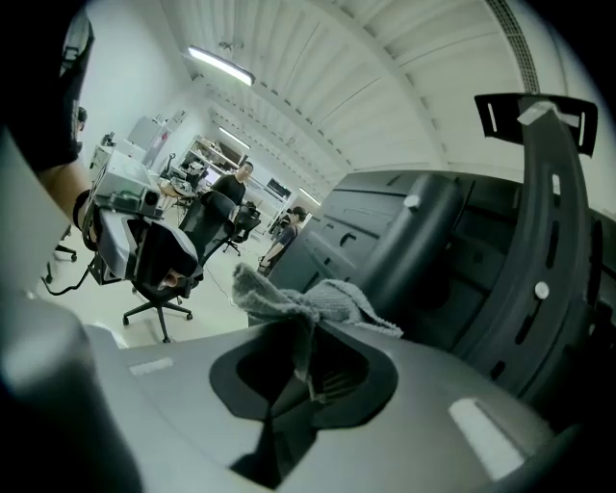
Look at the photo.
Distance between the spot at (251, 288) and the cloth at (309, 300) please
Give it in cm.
4.0 cm
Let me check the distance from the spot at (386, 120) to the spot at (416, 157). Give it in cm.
55.9 cm
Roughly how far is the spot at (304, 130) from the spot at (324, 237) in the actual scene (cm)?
264.7 cm
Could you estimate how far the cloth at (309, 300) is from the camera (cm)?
9.8 cm
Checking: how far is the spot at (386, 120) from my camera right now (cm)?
119.2 cm
